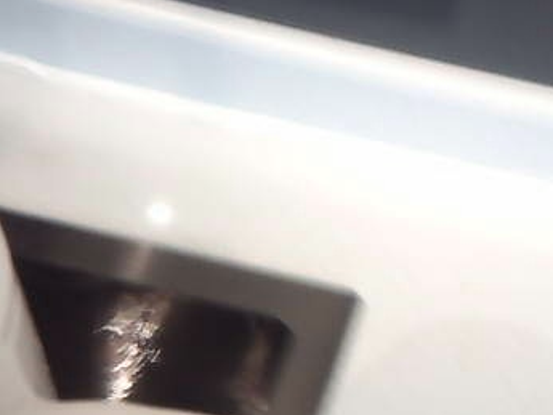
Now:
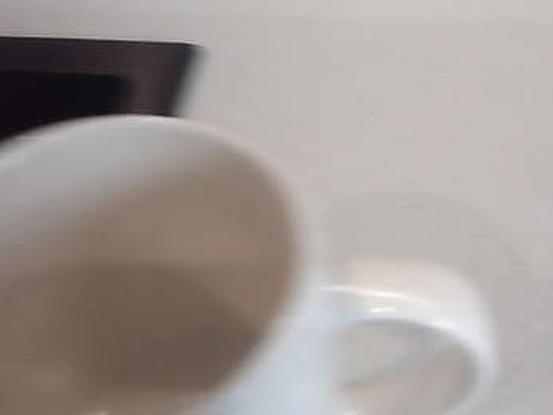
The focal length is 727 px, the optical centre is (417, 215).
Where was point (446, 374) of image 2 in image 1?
out of view
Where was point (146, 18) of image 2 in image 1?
[317, 252]
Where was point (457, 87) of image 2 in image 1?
out of view
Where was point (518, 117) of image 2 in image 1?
out of view
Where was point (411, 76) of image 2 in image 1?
out of view
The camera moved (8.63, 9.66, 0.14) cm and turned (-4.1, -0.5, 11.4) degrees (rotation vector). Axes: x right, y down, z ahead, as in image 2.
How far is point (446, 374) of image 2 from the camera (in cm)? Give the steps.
Match in image 1: out of view, so can't triangulate
Depth ≈ 22.0 cm
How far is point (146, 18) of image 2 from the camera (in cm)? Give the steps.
Match in image 1: (317, 252)
Lens distortion: small
With the camera's turn undone = (317, 252) rotated by (4.1, 0.5, -11.4) degrees = (328, 219)
Parallax in y = 219 - 18 = 201 px
Pixels from centre = 219 - 215 = 4 px
Depth = (focal length × move down - pixels from centre × move ahead) / parallax = (727 × 9.66 - 4 × 0.14) / 201 = (7022.82 - 0.56) / 201 = 7022.26 / 201 = 34.9 cm
